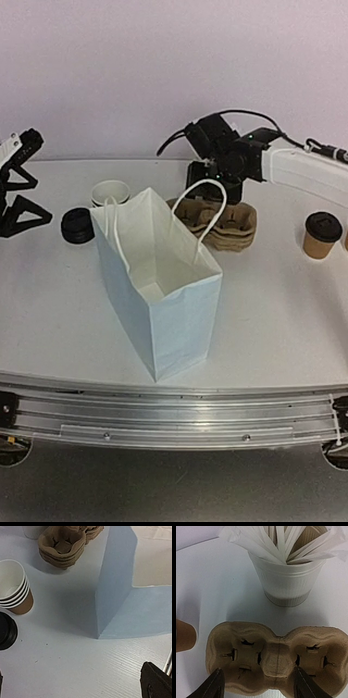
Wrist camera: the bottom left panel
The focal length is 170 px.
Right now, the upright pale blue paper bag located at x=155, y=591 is 10.2 centimeters from the gripper tips.
